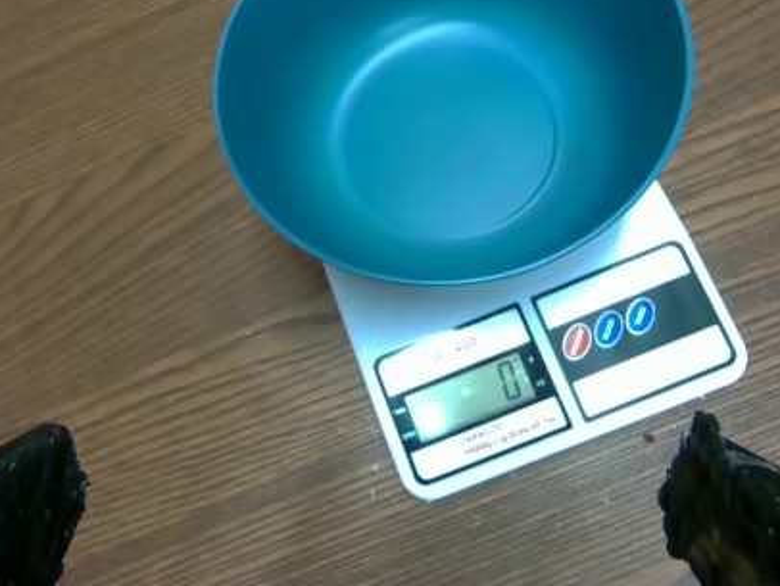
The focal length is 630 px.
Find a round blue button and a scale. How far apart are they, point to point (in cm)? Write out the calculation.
Round blue button: pixel (642, 314), depth ≈ 26.3 cm
Scale: pixel (513, 366), depth ≈ 26.4 cm
Offset across the image ≈ 5.9 cm
Depth offset = 26.4 − 26.3 = 0.1 cm
Straight-line distance = √(offset across the image² + depth offset²) = √(5.9² + 0.1²) = 5.9 cm
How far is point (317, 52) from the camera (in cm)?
28.2
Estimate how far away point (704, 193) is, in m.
0.294
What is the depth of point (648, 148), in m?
0.211
